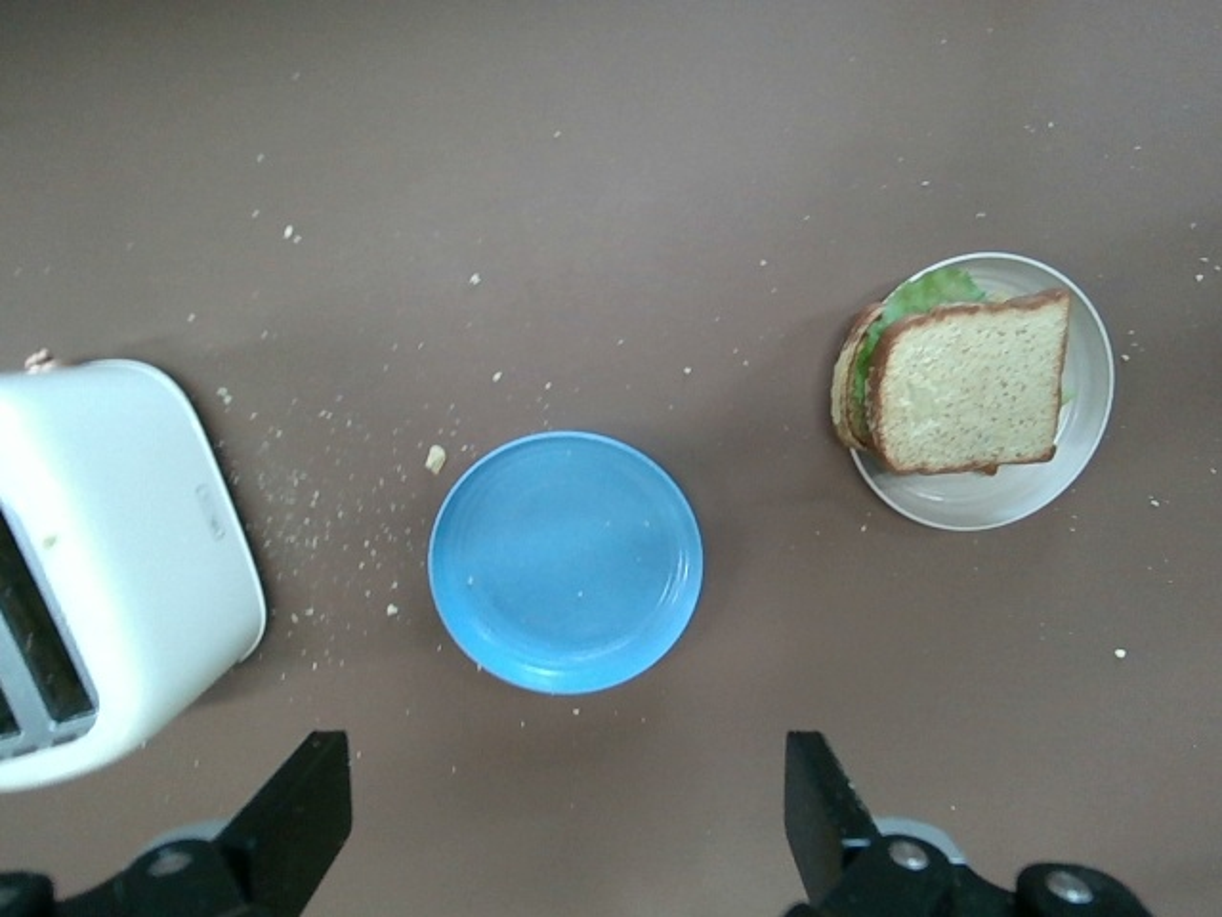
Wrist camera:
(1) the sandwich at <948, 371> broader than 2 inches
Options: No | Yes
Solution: Yes
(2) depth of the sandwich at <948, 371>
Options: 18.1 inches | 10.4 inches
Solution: 18.1 inches
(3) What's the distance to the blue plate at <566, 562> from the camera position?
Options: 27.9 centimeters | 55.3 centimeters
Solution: 55.3 centimeters
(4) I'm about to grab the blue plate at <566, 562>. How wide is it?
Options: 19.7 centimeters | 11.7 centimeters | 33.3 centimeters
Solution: 19.7 centimeters
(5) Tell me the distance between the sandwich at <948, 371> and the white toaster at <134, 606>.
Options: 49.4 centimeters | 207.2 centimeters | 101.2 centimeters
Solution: 49.4 centimeters
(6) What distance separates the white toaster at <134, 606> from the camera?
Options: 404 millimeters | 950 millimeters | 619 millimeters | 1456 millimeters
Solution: 404 millimeters
